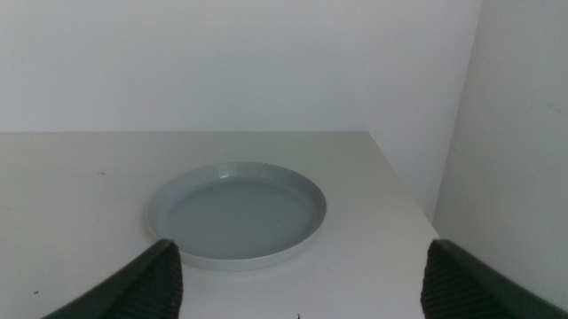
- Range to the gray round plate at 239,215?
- About 43.3 cm
